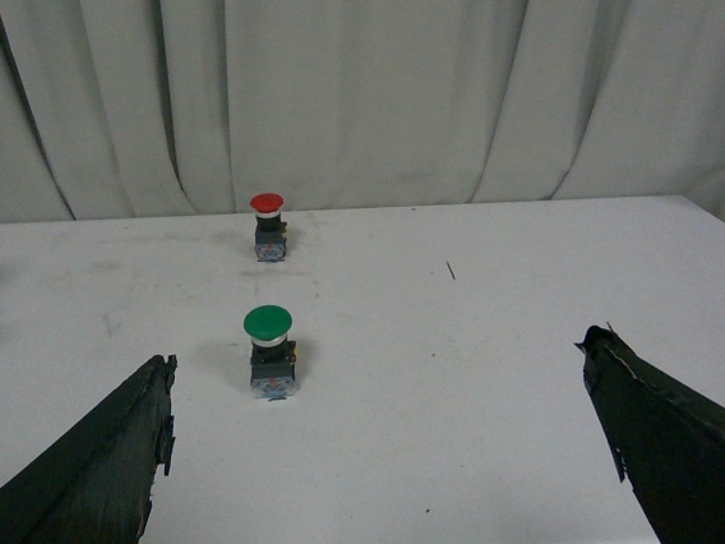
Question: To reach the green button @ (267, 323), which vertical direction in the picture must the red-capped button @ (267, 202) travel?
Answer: down

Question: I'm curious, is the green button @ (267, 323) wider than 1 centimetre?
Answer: Yes

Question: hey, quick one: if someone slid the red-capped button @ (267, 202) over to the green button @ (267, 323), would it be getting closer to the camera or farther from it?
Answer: closer

